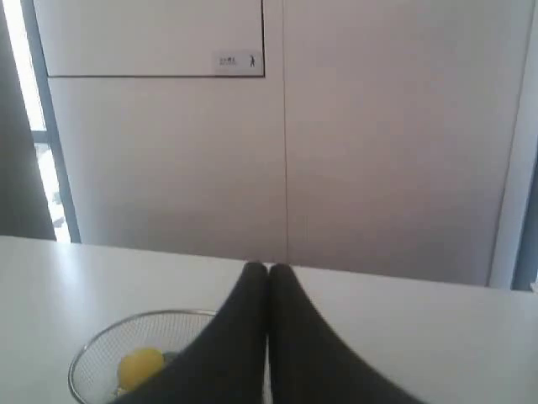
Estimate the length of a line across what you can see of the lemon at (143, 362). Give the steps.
True size ≈ 6.8 cm
Opposite edges: (118, 380), (159, 351)
Size in pixels = √((159 - 118)² + (380 - 351)²) = 50 px
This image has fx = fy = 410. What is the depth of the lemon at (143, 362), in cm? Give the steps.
Distance = focal length × true size / size in pixels = 410 × 6.8 / 50 = 55.8 cm
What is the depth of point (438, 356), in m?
0.625
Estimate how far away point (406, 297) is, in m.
0.767
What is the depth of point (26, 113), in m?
1.272
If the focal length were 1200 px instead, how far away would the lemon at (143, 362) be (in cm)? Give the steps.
Distance = focal length × true size / size in pixels = 1200 × 6.8 / 50 = 163.2 cm
